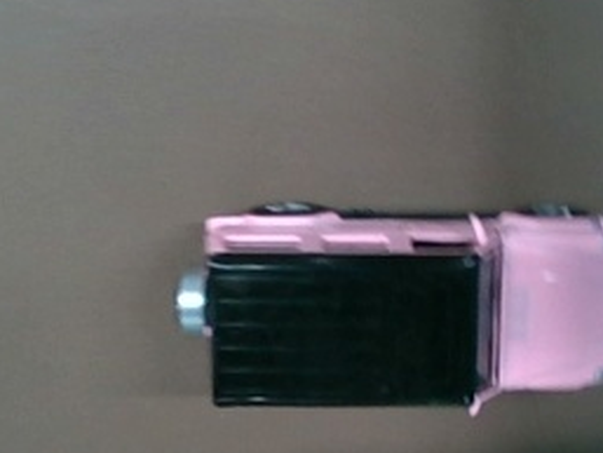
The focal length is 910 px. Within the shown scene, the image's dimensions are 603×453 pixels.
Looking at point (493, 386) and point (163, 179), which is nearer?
point (493, 386)

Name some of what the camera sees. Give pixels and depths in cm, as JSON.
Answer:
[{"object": "jeep", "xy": [414, 308], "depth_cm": 23.5}]

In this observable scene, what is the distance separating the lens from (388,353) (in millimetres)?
237

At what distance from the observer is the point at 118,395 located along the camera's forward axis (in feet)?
0.949

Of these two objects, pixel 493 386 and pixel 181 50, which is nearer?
pixel 493 386

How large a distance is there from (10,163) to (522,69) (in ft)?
0.505

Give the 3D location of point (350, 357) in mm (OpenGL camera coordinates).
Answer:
(13, -35, -238)

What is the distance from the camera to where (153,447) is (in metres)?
0.291

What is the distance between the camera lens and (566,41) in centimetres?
26.1

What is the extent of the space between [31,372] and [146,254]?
0.173 ft

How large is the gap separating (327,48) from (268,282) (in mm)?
75

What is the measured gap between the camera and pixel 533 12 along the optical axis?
261mm

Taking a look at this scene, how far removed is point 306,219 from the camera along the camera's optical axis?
25.5cm

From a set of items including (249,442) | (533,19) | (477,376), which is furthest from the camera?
(249,442)

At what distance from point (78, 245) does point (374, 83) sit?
0.102m

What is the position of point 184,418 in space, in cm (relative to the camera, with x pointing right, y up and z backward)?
(-3.6, -6.1, -28.9)

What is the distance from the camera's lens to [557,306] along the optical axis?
245 mm

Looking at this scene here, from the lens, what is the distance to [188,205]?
27.8cm
